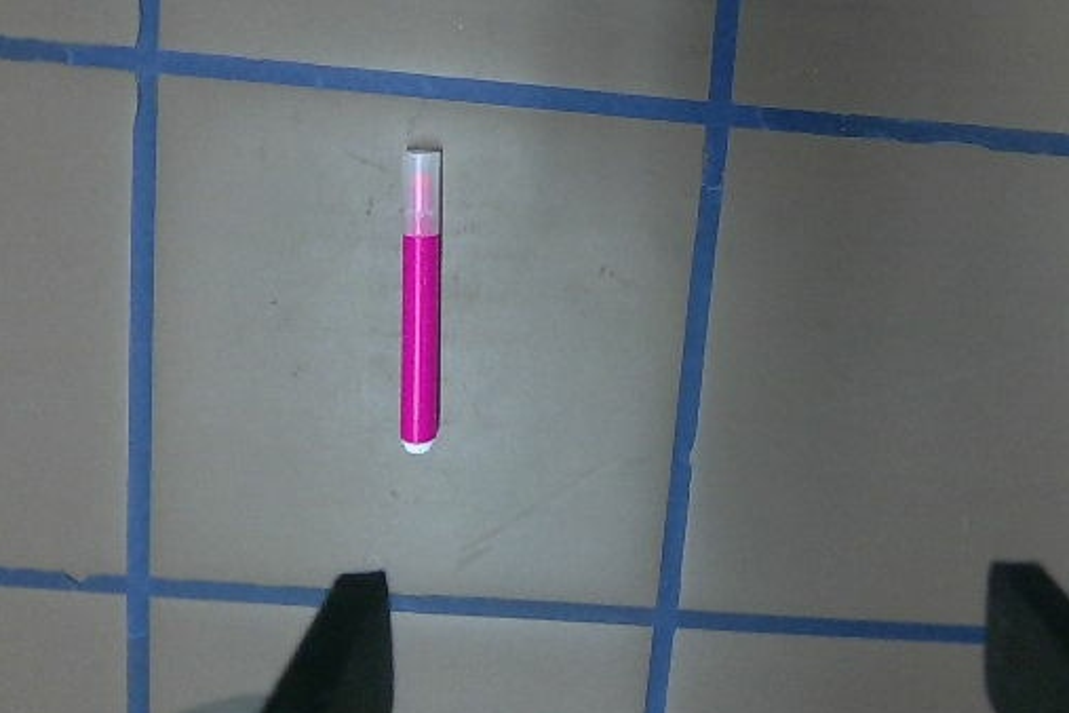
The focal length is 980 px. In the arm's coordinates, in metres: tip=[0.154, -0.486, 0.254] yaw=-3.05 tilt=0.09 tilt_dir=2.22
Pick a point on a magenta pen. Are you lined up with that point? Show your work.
Magenta pen: at (420, 372)
Going straight down, the gripper lands at: (606, 262)
Offset right in the picture ≈ -0.079 m
Offset up in the picture ≈ -0.043 m
Picture right, in the arm's axes = (cos(yaw), sin(yaw)) = (cos(-3.05), sin(-3.05)) = (-0.996, -0.091)
Picture up, in the arm's axes = (-sin(yaw), cos(yaw)) = (0.091, -0.996)
Move = offset right × picture right + offset up × picture up = -0.079 × (-0.996, -0.091) + (-0.043) × (0.091, -0.996) = (0.075, 0.050) m
Target = tip + move = (0.154, -0.486) + (0.075, 0.050) = (0.229, -0.436) m
Length of the move = √(0.075² + 0.050²) = 0.090 m
Lined up (within 0.02 m)? 0.090 ≥ 0.02, so no
